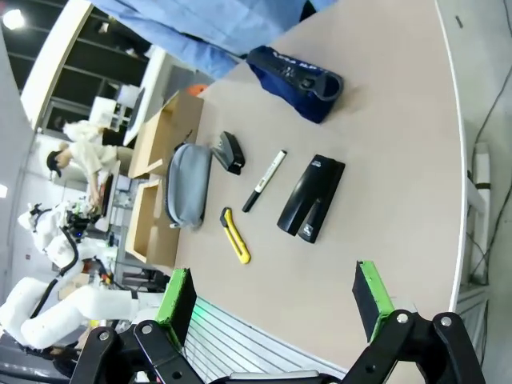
Which way, right or left in the camera view, would the dark blue pouch need to slide to close the horizontal gap with the stapler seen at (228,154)?

left

Looking at a see-through print of this image from the printed side, is the dark blue pouch to the left or right of the stapler?

right

In a top-to-bottom list of what's in the photo, would the dark blue pouch be placed ahead of the stapler?

yes

